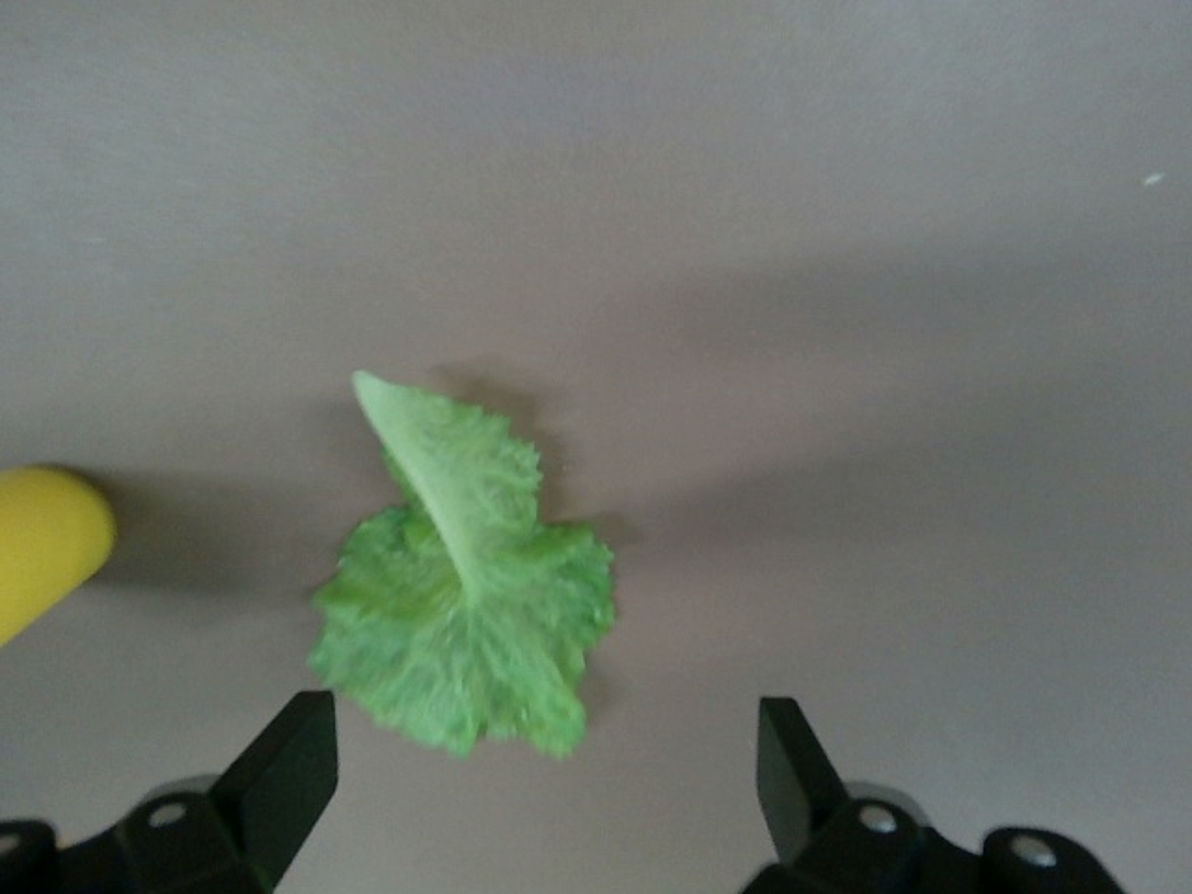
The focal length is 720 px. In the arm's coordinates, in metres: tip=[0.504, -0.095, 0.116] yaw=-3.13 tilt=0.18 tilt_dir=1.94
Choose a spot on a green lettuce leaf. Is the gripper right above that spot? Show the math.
Green lettuce leaf: pixel (466, 606)
Spot straight below the gripper: (548, 526)
Gap right in the picture ≈ -0.031 m
Gap up in the picture ≈ -0.026 m
Picture right, in the arm's axes = (cos(yaw), sin(yaw)) = (cos(-3.13), sin(-3.13)) = (-1.000, -0.012)
Picture up, in the arm's axes = (-sin(yaw), cos(yaw)) = (0.012, -1.000)
Move = gap right · picture right + gap up · picture up = -0.031 · (-1.000, -0.012) + (-0.026) · (0.012, -1.000) = (0.031, 0.026) m
Target = tip + move = (0.504, -0.095) + (0.031, 0.026) = (0.535, -0.069) m
Length of the move = √(0.031² + 0.026²) = 0.040 m
Lined up (within 0.02 m)? 0.040 ≥ 0.02, so no
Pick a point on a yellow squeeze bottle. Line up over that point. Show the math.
Yellow squeeze bottle: pixel (56, 520)
Spot straight below the gripper: (548, 526)
Gap right in the picture ≈ -0.164 m
Gap up in the picture ≈ 0.016 m
Picture right, in the arm's axes = (cos(yaw), sin(yaw)) = (cos(-3.13), sin(-3.13)) = (-1.000, -0.012)
Picture up, in the arm's axes = (-sin(yaw), cos(yaw)) = (0.012, -1.000)
Move = gap right · picture right + gap up · picture up = -0.164 · (-1.000, -0.012) + 0.016 · (0.012, -1.000) = (0.164, -0.014) m
Target = tip + move = (0.504, -0.095) + (0.164, -0.014) = (0.668, -0.109) m
Length of the move = √(0.164² + (-0.014)²) = 0.165 m
Lined up before the move (within 0.02 m)? 0.165 ≥ 0.02, so no
